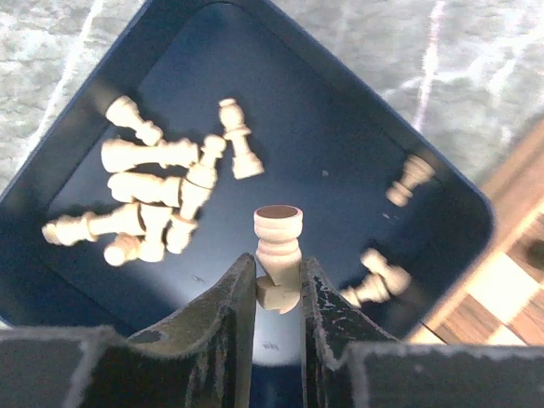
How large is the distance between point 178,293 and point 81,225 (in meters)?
0.066

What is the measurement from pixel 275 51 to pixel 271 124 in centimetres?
3.9

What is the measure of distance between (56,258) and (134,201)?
62 millimetres

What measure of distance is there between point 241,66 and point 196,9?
0.118 ft

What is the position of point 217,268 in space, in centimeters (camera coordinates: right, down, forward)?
(-3.2, 3.8, 23.9)

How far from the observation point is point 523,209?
8.11 inches

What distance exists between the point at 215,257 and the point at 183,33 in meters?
0.125

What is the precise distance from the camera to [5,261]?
0.207 m

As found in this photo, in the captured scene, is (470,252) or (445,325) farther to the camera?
(445,325)

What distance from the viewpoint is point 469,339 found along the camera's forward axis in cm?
21.8

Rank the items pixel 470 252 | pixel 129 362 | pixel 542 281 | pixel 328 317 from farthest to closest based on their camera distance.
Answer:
pixel 542 281
pixel 470 252
pixel 328 317
pixel 129 362

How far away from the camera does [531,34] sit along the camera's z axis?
0.712 feet

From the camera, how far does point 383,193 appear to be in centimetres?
23.0

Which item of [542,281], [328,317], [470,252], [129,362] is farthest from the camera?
[542,281]

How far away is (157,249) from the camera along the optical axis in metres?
0.226

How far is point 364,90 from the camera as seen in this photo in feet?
0.557

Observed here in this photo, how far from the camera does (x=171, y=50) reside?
0.724 ft

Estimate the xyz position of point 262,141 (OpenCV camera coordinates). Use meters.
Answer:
(-0.005, -0.035, 0.227)

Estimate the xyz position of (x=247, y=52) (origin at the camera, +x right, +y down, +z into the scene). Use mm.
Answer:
(-13, -82, 220)

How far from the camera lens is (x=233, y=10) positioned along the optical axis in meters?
0.216

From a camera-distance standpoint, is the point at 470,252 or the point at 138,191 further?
the point at 138,191

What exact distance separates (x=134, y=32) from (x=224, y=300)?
0.127m

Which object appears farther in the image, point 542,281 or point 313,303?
point 542,281
